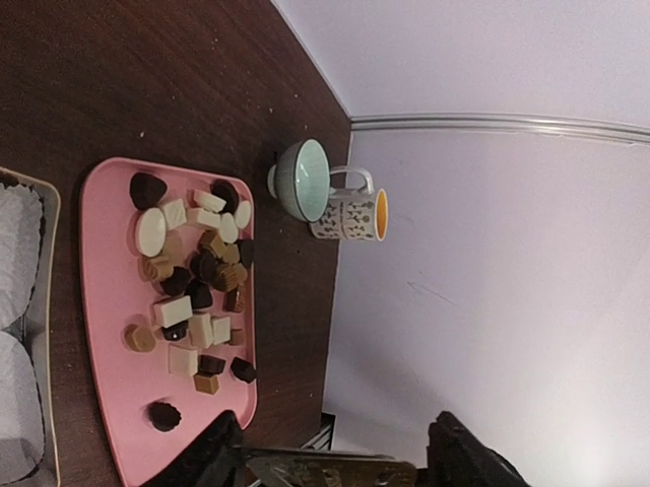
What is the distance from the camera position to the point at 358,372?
73.1cm

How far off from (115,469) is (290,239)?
0.391 m

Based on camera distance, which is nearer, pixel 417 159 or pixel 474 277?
pixel 474 277

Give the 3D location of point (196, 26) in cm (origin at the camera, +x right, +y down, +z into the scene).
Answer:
(-14.3, -23.6, 28.3)

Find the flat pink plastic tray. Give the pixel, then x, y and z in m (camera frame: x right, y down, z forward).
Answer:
[106,283], at (-0.176, 0.023, 0.224)

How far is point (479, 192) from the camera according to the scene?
70.7 cm

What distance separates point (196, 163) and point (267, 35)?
9.40 inches

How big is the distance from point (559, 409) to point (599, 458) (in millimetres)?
184

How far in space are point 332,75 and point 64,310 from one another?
2.005ft

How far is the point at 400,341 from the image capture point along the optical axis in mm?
714

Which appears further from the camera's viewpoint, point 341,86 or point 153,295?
point 341,86

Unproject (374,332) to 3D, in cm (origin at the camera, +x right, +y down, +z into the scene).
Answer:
(8.8, 17.2, 73.5)

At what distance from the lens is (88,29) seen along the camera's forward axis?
17.5 cm

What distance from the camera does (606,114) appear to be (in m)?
0.574

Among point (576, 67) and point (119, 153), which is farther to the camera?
point (576, 67)

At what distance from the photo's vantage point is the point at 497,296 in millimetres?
663

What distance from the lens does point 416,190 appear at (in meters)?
0.755

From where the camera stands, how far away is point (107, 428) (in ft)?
0.684
